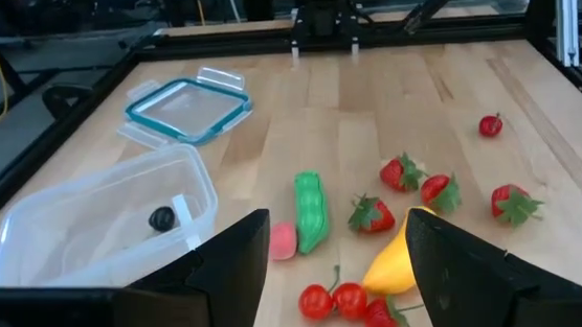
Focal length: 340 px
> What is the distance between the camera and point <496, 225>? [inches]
12 in
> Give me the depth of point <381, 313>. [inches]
9 in
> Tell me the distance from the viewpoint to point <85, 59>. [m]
2.86 m
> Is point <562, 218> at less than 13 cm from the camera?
no
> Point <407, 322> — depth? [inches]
9 in
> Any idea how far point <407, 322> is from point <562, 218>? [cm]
18 cm
